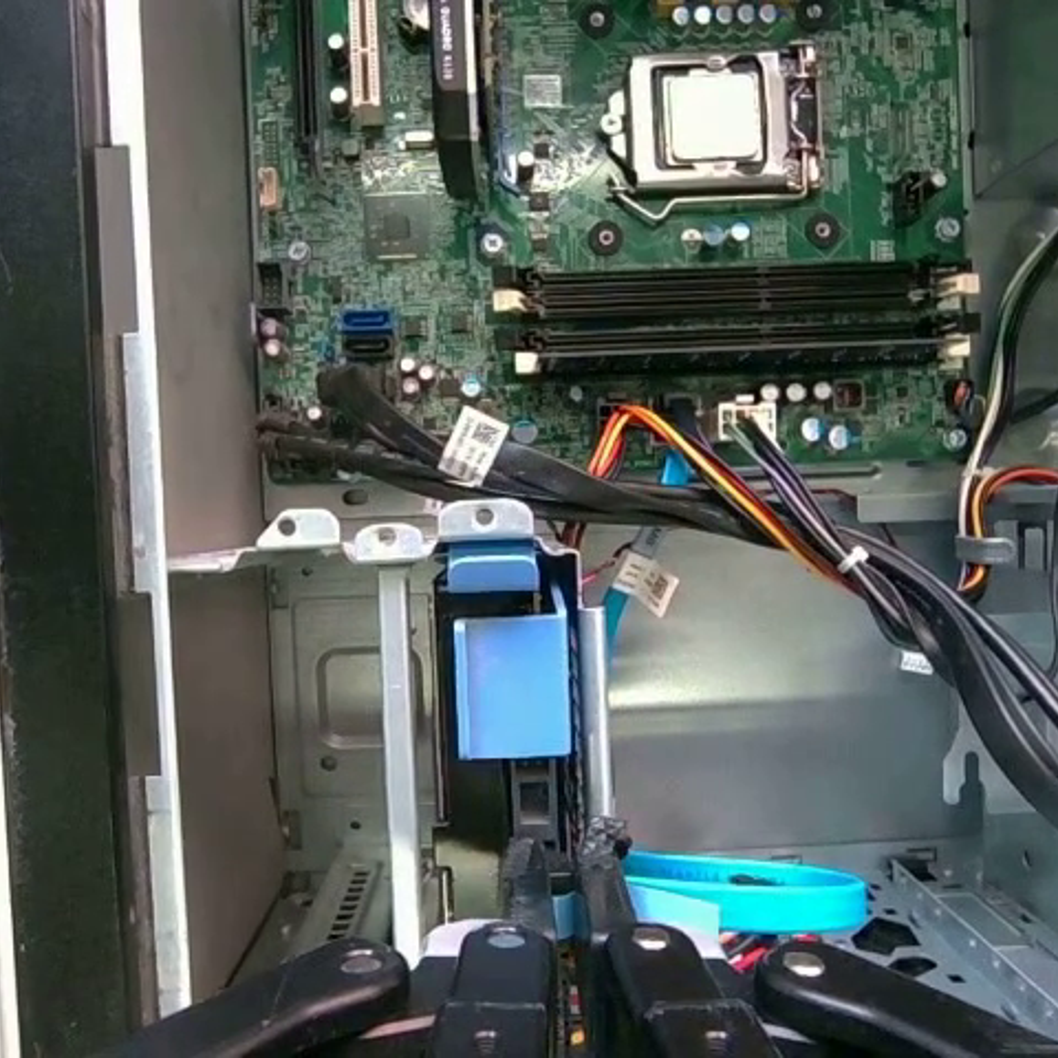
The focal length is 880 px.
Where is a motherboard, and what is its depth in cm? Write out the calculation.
Pixel: (543, 210)
Edges: (256, 232), (964, 232)
Size in pixels = 964 - 256 = 708 px
Actual size ≈ 24.4 cm
Distance from the camera = focal length · actual size / size in pixels = 880 · 24.4 / 708 = 30.3 cm
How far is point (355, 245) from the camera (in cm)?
29.8
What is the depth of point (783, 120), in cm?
29.6
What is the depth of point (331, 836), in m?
0.315
